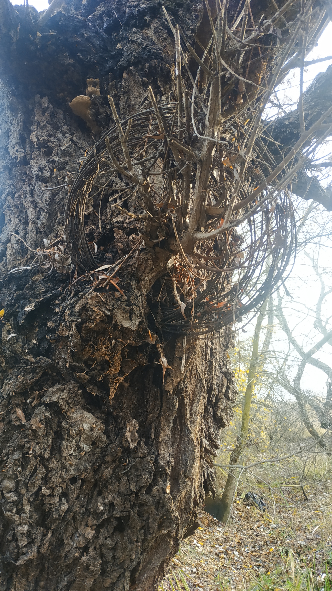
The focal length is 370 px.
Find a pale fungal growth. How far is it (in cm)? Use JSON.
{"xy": [84, 111], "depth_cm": 99.8}
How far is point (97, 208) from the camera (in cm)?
91.1
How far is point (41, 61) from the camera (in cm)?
102.7
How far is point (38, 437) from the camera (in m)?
0.699
